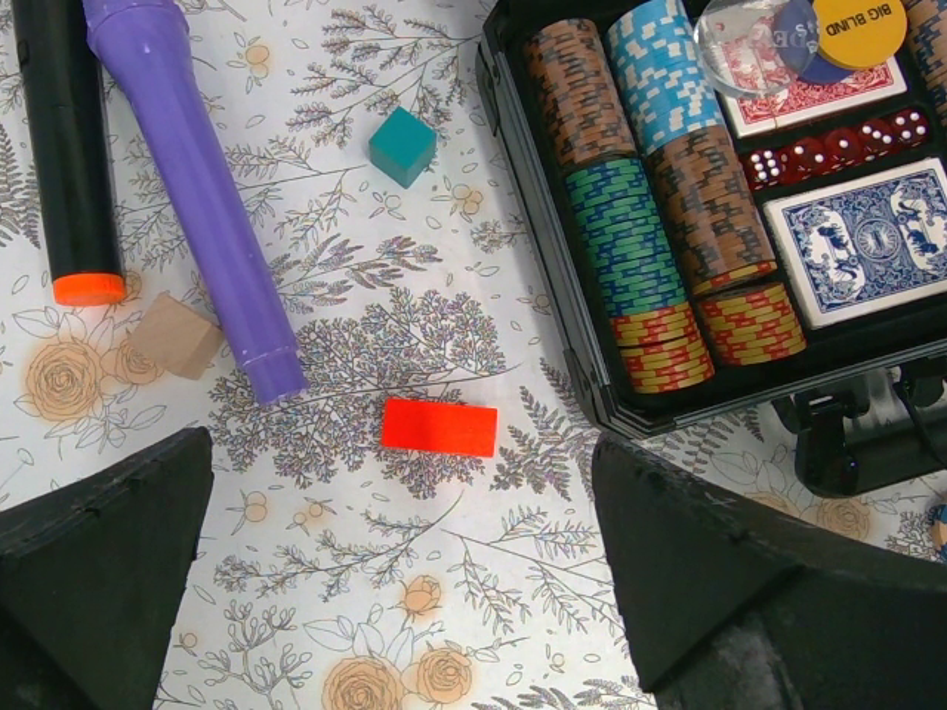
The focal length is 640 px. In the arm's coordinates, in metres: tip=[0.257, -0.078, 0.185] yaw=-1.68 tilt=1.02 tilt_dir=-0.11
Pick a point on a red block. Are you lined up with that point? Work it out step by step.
Red block: at (438, 426)
Spot straight below the gripper: (399, 449)
Offset right in the image ≈ 0.019 m
Offset up in the image ≈ 0.010 m
Image right, in the arm's axes = (cos(yaw), sin(yaw)) = (cos(-1.68), sin(-1.68)) = (-0.109, -0.994)
Image up, in the arm's axes = (-sin(yaw), cos(yaw)) = (0.994, -0.109)
Move = offset right × image right + offset up × image up = 0.019 × (-0.109, -0.994) + 0.010 × (0.994, -0.109) = (0.008, -0.020) m
Goal = tip + move = (0.257, -0.078) + (0.008, -0.020) = (0.265, -0.098) m
Length of the move = √(0.008² + (-0.020)²) = 0.022 m
Lined up (within 0.02 m)? 0.022 ≥ 0.02, so no
